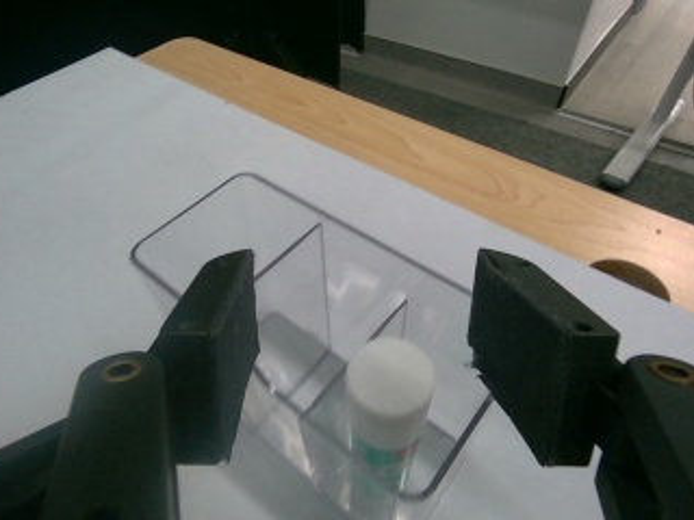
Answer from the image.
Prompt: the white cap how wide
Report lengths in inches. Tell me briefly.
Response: Just about 0.9 inches.

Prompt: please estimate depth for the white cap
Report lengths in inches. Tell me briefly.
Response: Somewhere near 5.3 inches.

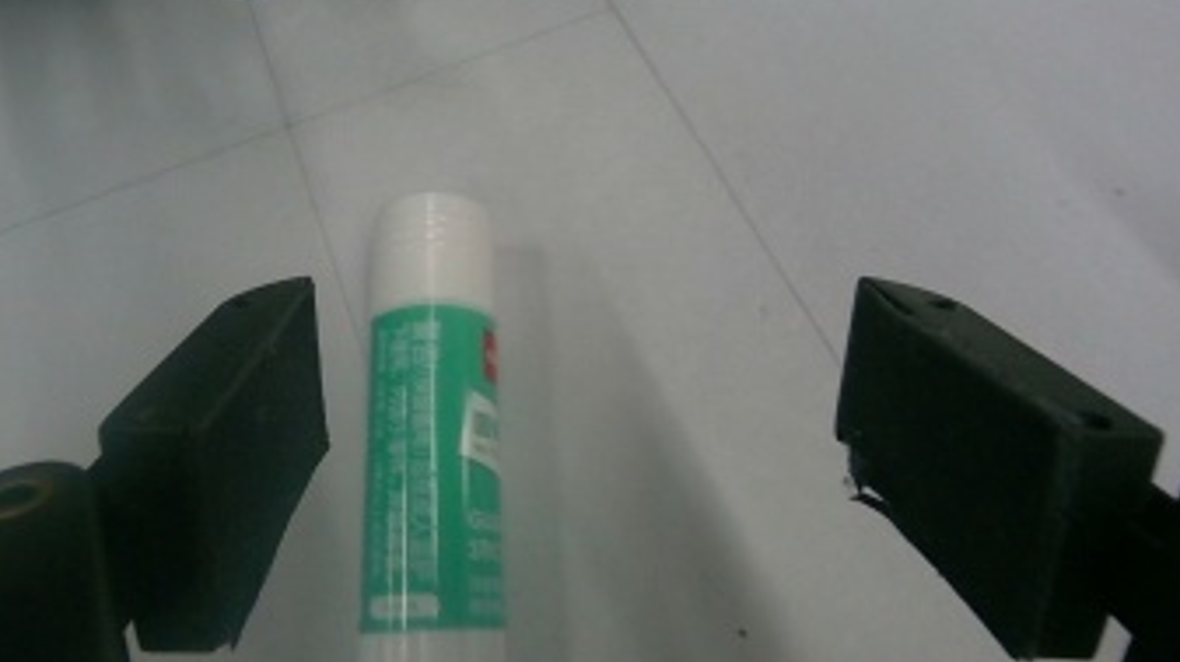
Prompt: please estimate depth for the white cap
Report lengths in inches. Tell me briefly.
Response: Somewhere near 5.8 inches.

